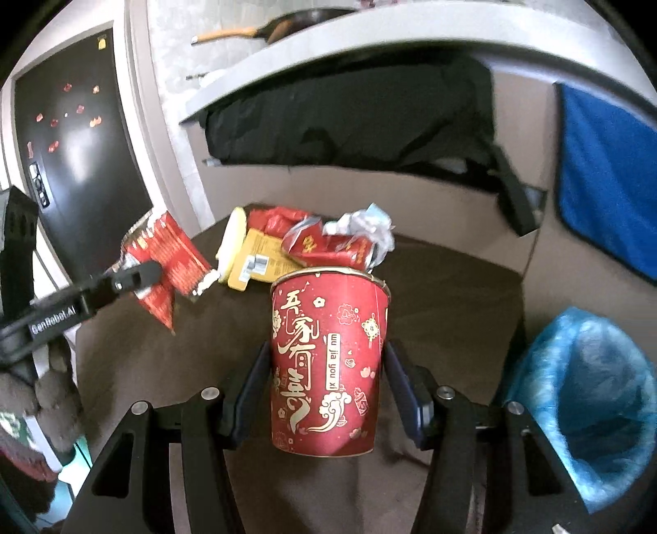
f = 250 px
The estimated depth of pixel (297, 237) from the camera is 10.9 in.
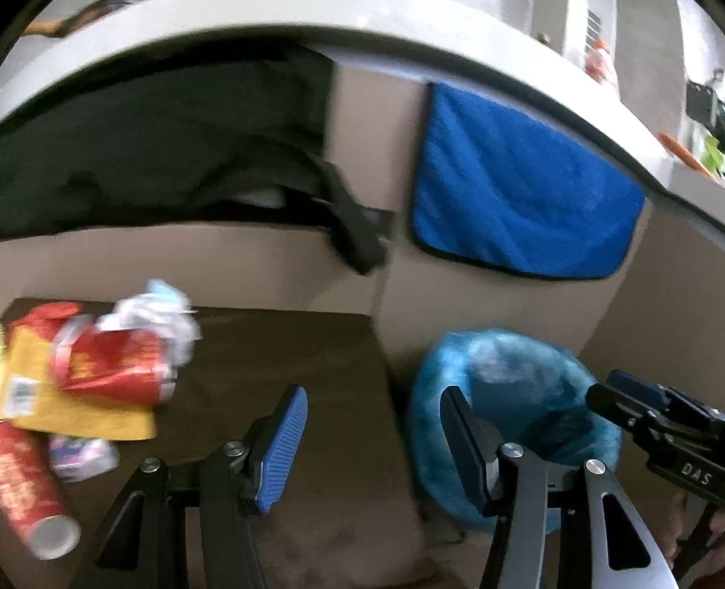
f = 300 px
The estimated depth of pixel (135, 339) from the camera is 6.9 in.
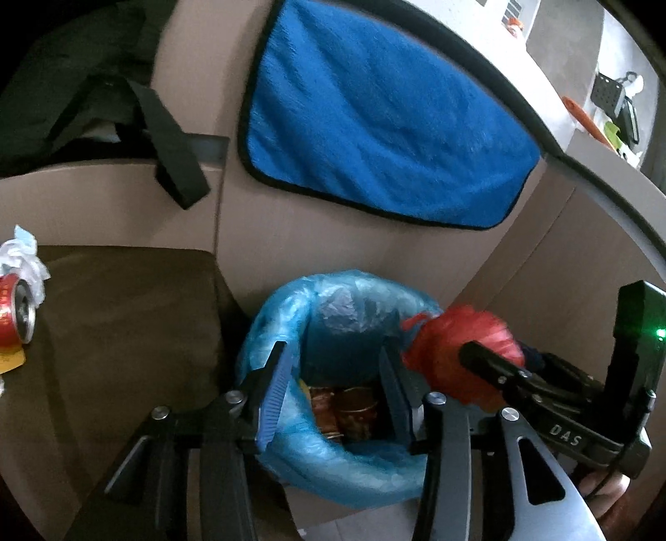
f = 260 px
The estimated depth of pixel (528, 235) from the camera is 12.2 in.
